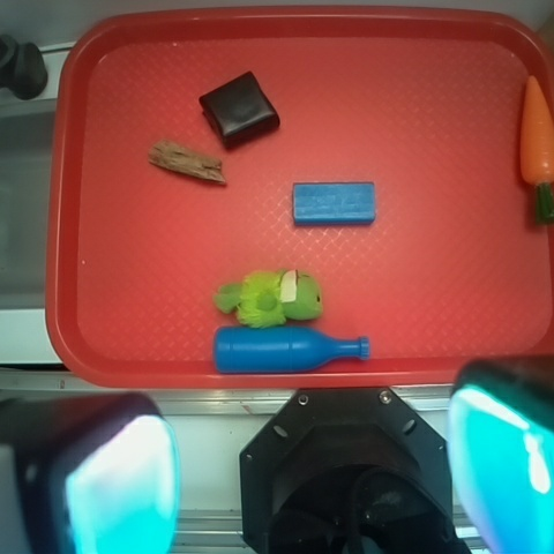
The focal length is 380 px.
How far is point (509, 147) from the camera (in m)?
0.30
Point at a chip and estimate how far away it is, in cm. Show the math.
Position in the image: (188, 161)
Edge pixels: (150, 149), (221, 173)
Size in the image = √((221 − 150)² + (173 − 149)²) = 75 px
Actual size ≈ 6.1 cm
Depth = focal length × actual size ÷ size in the image = 380 × 6.1 ÷ 75 = 30.9 cm
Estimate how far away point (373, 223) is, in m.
0.30
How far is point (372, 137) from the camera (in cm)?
30.6
